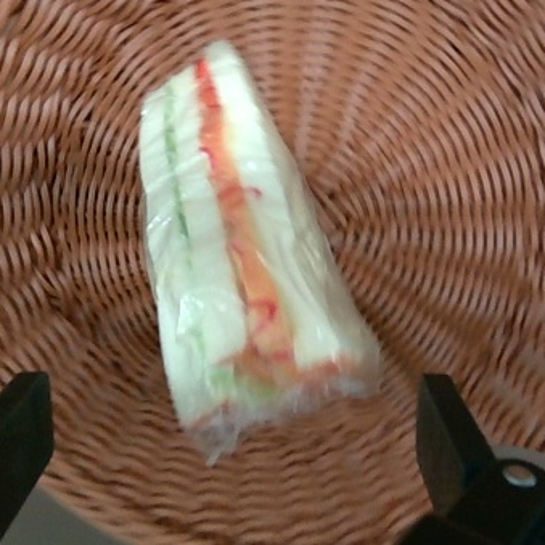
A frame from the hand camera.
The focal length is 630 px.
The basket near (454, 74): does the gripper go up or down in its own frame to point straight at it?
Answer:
up
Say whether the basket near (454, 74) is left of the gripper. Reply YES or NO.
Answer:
NO
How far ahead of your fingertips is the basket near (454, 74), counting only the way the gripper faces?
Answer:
12.3 centimetres
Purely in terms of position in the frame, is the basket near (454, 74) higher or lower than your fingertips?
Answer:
higher
